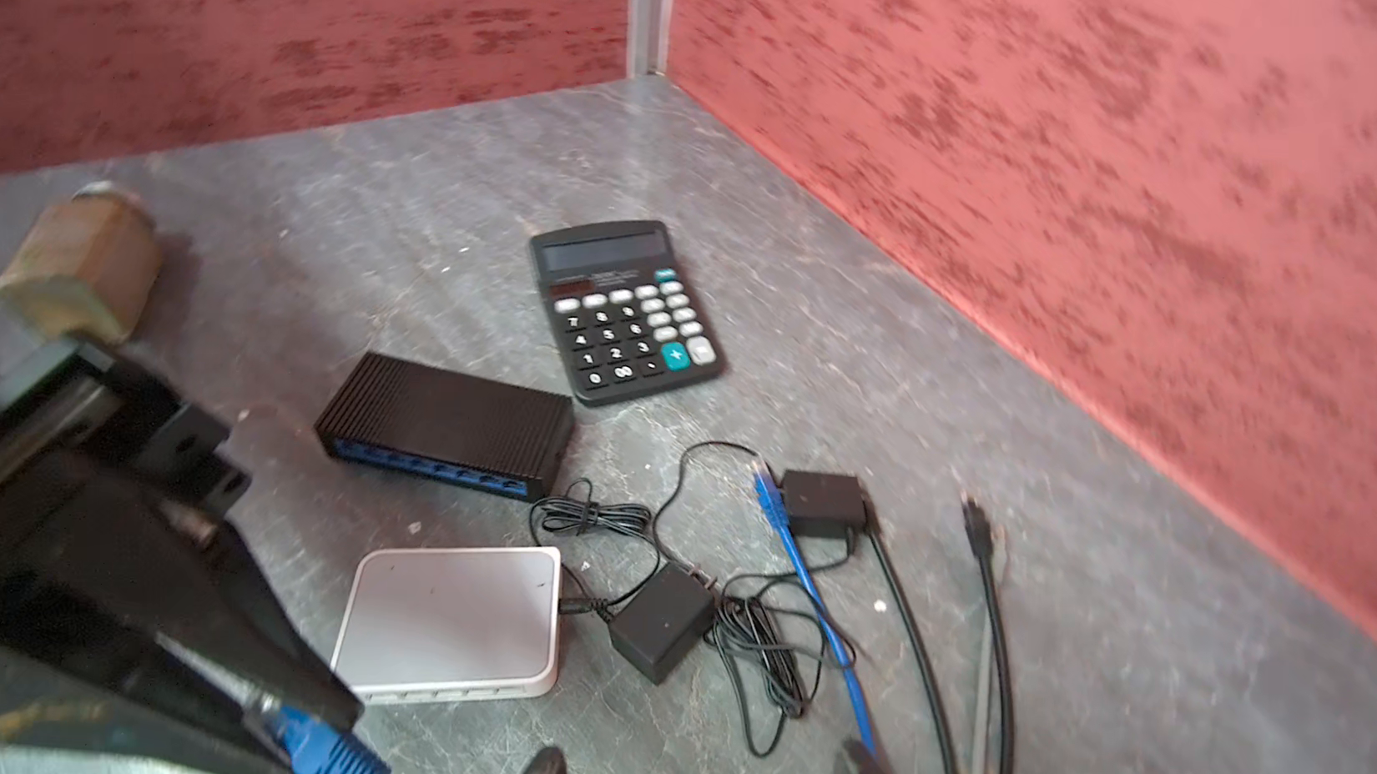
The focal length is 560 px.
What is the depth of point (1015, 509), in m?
0.408
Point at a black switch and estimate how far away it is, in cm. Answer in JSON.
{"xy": [446, 423], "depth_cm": 35.0}
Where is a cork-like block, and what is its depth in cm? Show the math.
Pixel: (77, 264)
Endpoints: (45, 337), (136, 198)
Apparent span = √((136 - 45)² + (337 - 198)²) = 166 px
Physical span ≈ 11.0 cm
Depth = focal length × physical span / apparent span = 560 × 11.0 / 166 = 37.1 cm
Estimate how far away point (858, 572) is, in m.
0.360
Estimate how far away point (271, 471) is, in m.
0.344
